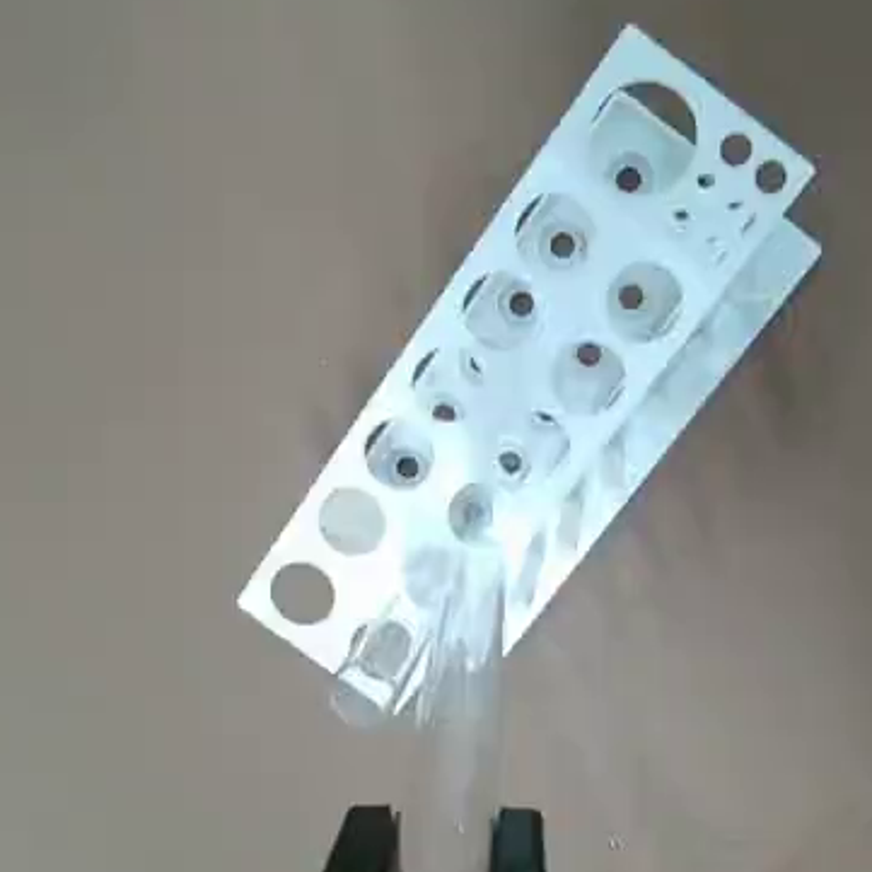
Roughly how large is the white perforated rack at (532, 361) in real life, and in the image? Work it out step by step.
Actual size ≈ 22.2 cm
Opposite edges: (347, 687), (743, 109)
Size in pixels = √((743 - 347)² + (687 - 109)²) = 701 px
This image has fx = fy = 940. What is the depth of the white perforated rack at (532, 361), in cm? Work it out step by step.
Depth = focal length × actual size / size in pixels = 940 × 22.2 / 701 = 29.8 cm
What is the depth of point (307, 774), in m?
0.453
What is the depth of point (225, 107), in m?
0.373
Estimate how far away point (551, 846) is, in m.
0.450
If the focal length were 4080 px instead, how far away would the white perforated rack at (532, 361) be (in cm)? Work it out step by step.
Depth = focal length × actual size / size in pixels = 4080 × 22.2 / 701 = 129.2 cm
